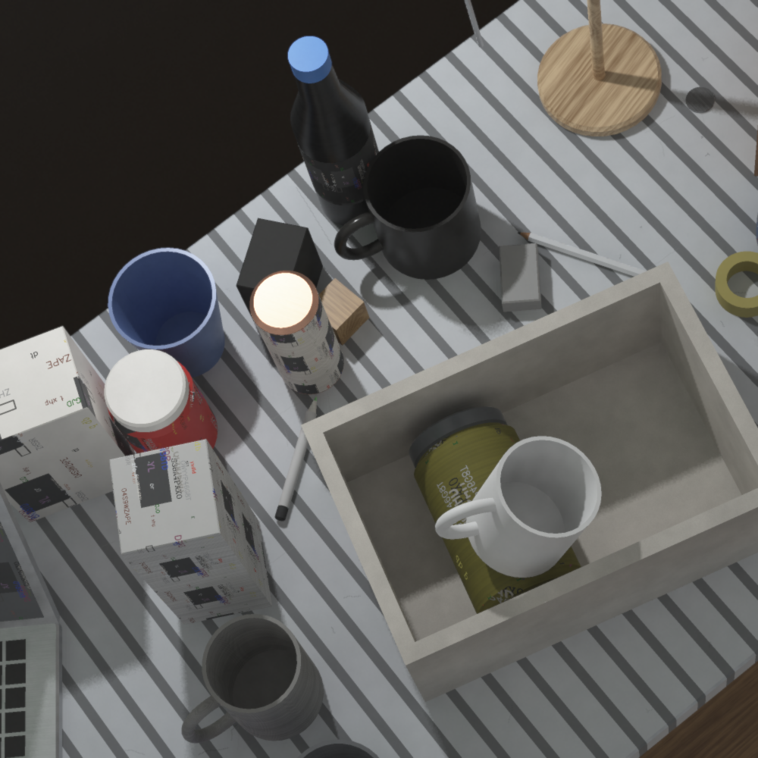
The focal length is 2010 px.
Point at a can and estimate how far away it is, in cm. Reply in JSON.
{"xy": [297, 331], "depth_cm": 151.4}
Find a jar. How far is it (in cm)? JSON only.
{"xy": [157, 402], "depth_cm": 152.9}
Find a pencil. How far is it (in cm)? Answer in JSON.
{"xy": [582, 254], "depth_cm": 163.9}
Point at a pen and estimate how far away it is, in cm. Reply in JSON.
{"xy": [295, 467], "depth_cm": 160.4}
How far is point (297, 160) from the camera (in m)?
2.409
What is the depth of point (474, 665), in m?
1.492
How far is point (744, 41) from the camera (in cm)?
169.8
